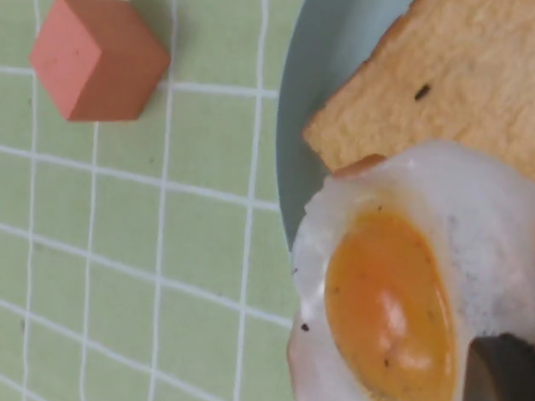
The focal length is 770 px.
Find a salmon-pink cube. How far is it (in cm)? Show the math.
Position in the image: (101, 60)
Opposite edges: (39, 31), (154, 89)
Apparent size = sqrt((154 - 39)**2 + (89 - 31)**2) = 129 px
Physical size ~ 5.0 cm
Depth = focal length * physical size / apparent size = 770 * 5.0 / 129 = 29.8 cm
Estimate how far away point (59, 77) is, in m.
0.306
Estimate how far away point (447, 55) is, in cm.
21.1
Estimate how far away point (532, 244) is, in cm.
11.3
